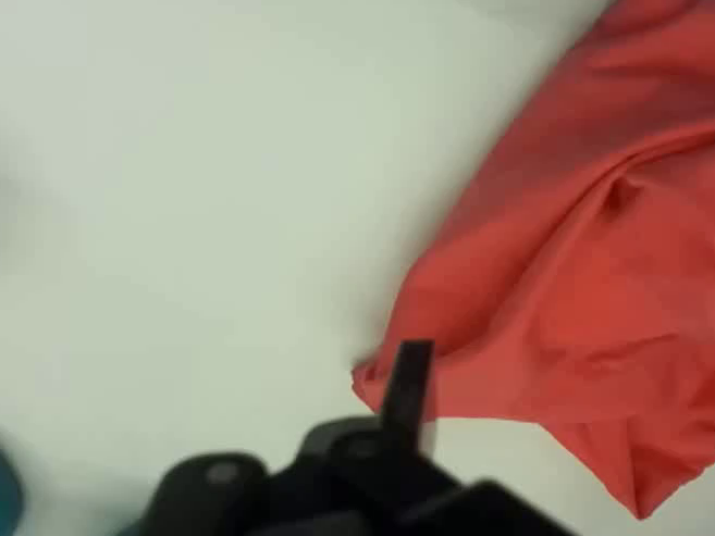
Checking the cloth located at (682, 244) against the spot at pixel (638, 441), the one with less depth is the cloth located at (682, 244).
Of the spot at pixel (554, 34) and the spot at pixel (140, 397), the lower depth value goes to the spot at pixel (554, 34).
The spot at pixel (347, 469) appears at a camera distance of 113 millimeters.
From the lens, the spot at pixel (250, 284) is about 452 millimeters away.
The estimated depth of the spot at pixel (148, 162) from the camera is 431 millimeters.
The spot at pixel (270, 147) sits 420 millimeters from the camera.
